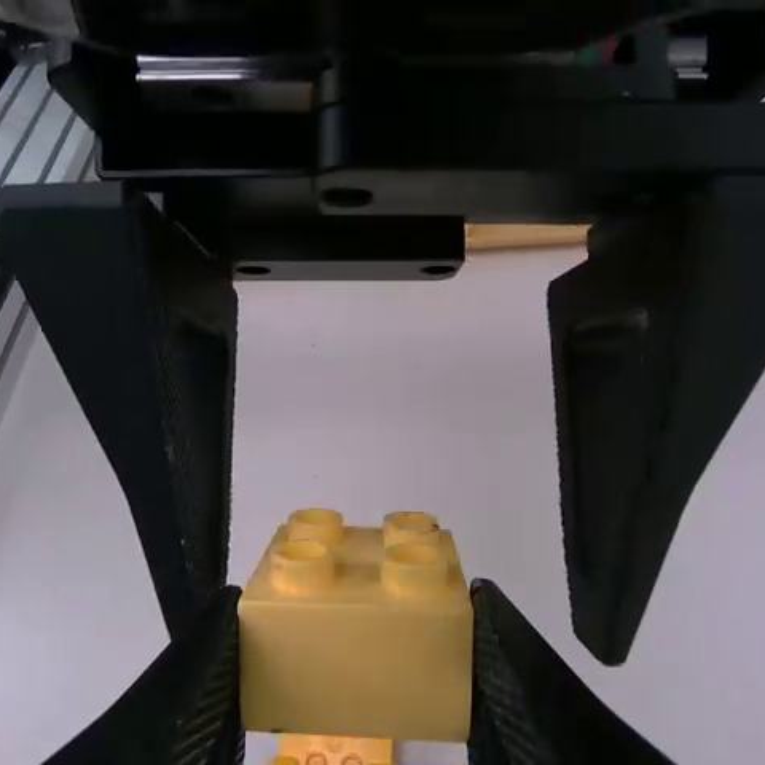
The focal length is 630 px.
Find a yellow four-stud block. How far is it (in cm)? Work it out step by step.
Position in the image: (357, 676)
Edges: (239, 627), (473, 635)
Size in the image = sqrt((473 - 239)^2 + (635 - 627)^2) = 234 px
Physical size ≈ 3.1 cm
Depth = focal length * physical size / size in the image = 630 * 3.1 / 234 = 8.3 cm
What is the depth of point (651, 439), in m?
0.091
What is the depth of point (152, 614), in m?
0.344
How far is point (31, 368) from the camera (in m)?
0.460
